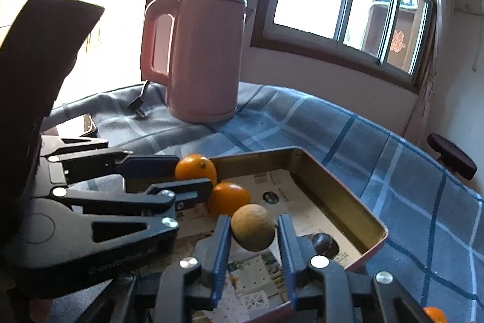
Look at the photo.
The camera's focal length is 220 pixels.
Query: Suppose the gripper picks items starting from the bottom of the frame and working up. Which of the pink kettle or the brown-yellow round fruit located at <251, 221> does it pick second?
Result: the pink kettle
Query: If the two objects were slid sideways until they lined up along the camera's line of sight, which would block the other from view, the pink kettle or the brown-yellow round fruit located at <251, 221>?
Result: the brown-yellow round fruit
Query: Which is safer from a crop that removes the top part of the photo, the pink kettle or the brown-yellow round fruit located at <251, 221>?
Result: the brown-yellow round fruit
